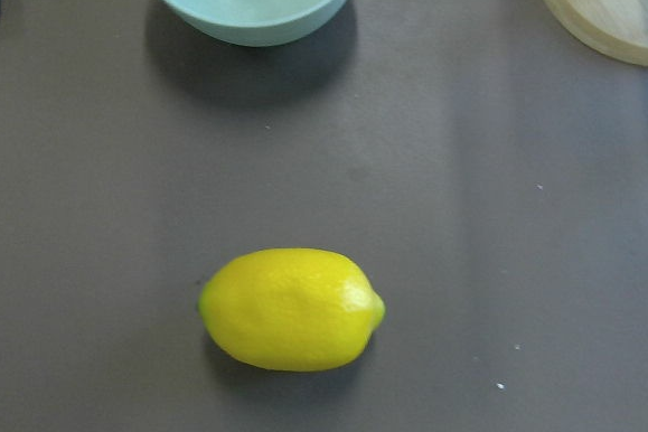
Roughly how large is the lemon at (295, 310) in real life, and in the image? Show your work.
Physical span ≈ 9.2 cm
Endpoints: (199, 310), (384, 310)
Apparent span = 384 − 199 = 185 px
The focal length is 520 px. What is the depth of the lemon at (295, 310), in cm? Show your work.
Distance = focal length × physical span ÷ apparent span = 520 × 9.2 ÷ 185 = 25.9 cm
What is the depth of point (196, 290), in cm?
29.7
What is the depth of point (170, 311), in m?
0.294
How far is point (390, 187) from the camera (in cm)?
31.2
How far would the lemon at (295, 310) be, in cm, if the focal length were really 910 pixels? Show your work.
Distance = focal length × physical span ÷ apparent span = 910 × 9.2 ÷ 185 = 45.3 cm
